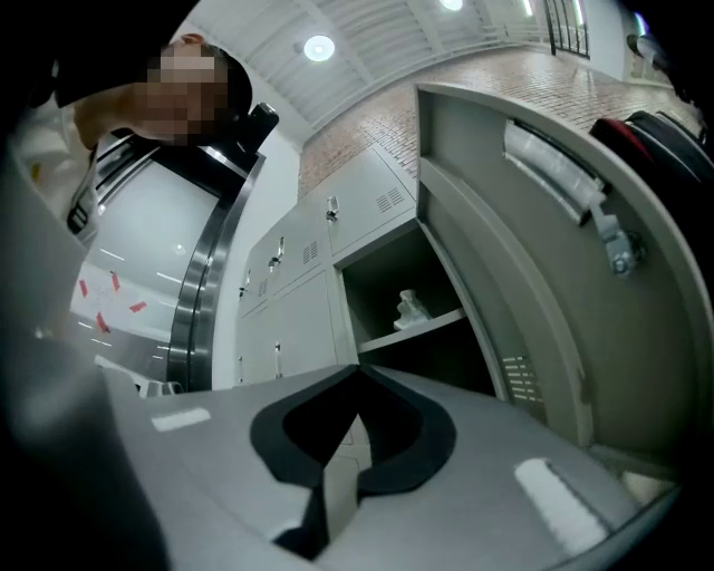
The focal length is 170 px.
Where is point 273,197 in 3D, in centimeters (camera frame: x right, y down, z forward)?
(-80.1, -81.2, 139.7)

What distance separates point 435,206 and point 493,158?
0.158m

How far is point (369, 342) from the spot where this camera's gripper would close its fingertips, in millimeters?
261

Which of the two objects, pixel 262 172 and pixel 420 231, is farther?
pixel 262 172

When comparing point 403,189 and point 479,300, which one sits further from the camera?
point 403,189

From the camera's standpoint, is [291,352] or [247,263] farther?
[247,263]

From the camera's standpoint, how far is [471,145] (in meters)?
0.126

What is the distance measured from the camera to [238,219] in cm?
92.1

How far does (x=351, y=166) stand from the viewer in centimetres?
56.8

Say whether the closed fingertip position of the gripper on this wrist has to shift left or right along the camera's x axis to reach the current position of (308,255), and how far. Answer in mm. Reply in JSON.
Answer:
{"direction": "left", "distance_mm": 151}

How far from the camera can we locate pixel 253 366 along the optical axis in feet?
1.652

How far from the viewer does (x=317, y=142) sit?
91.80 inches

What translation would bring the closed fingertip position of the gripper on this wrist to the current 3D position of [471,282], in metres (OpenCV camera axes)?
(0.180, -0.054, 0.124)

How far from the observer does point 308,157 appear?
2.200m

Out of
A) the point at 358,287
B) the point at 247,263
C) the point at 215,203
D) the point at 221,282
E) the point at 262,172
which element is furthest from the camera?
the point at 262,172

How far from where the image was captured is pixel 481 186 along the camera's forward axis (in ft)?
0.471

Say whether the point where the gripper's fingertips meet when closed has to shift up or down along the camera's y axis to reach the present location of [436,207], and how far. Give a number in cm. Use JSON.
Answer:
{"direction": "up", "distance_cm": 18.4}

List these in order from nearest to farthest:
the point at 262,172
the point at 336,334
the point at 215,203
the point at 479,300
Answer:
the point at 479,300, the point at 336,334, the point at 215,203, the point at 262,172

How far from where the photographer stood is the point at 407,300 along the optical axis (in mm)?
369

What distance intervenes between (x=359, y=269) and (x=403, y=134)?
1.454 m

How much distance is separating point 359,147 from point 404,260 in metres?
1.635

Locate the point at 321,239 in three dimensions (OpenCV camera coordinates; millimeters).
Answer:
(-114, -138, 505)

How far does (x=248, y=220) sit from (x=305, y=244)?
816 mm

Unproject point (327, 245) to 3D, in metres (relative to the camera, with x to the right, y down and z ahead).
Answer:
(-0.091, -0.110, 0.479)

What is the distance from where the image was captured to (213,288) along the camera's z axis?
651 mm

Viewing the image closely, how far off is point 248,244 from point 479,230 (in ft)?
3.796

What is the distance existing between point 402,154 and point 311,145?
2327 mm
